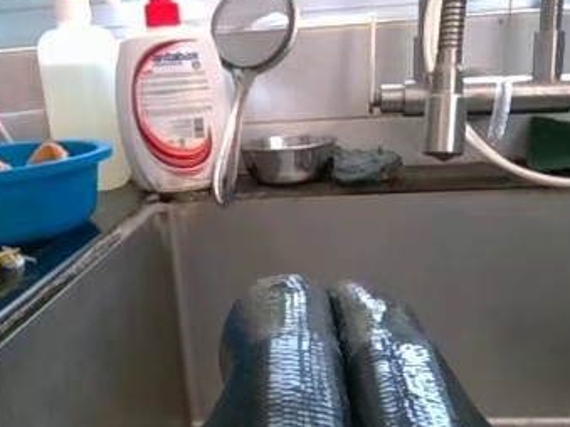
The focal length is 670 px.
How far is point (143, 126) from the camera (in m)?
0.562
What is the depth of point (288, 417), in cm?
6.4
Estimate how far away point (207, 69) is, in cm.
56.0
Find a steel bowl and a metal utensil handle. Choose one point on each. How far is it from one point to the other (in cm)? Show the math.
Steel bowl: pixel (279, 158), depth ≈ 56.7 cm
Metal utensil handle: pixel (224, 175), depth ≈ 57.5 cm
Difference across the image ≈ 5.0 cm
Depth difference = 57.5 − 56.7 = 0.8 cm
Total distance = √(difference across the image² + depth difference²) = √(5.0² + 0.8²) = 5.1 cm
